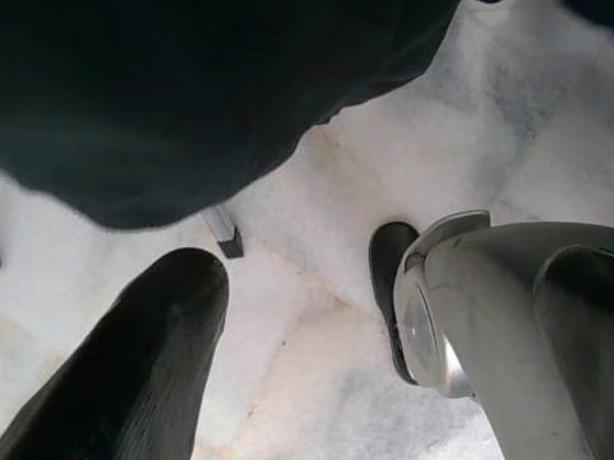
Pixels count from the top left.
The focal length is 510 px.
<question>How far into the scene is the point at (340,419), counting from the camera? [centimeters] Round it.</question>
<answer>Roughly 61 cm.</answer>
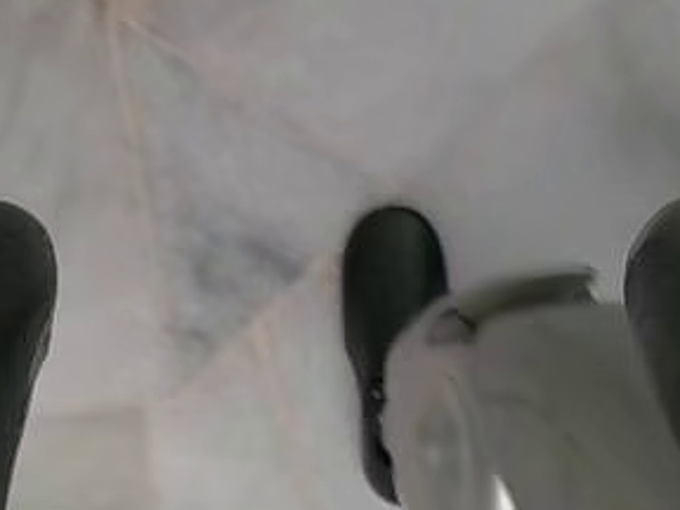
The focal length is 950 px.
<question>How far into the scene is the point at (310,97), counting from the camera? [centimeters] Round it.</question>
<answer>Roughly 61 cm.</answer>
